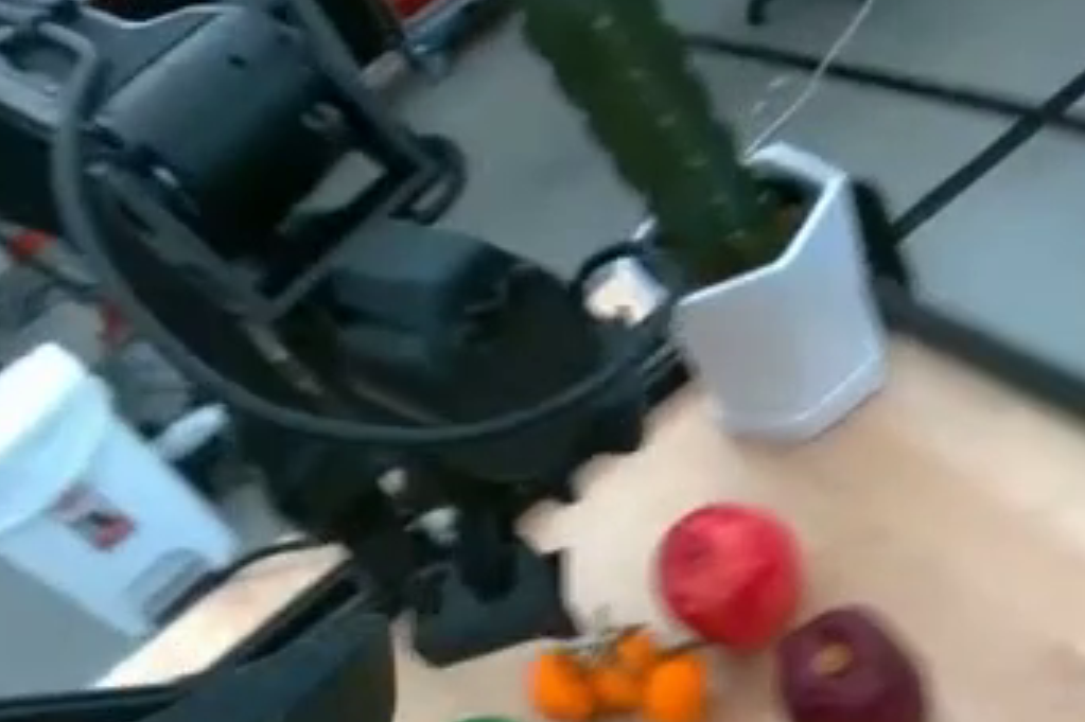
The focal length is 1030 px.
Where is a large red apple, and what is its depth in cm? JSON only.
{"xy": [730, 577], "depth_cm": 53.1}
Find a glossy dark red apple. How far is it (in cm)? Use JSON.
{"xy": [851, 688], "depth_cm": 44.5}
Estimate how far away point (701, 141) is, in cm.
56.1
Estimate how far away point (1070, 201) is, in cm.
202.0
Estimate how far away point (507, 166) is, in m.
3.335
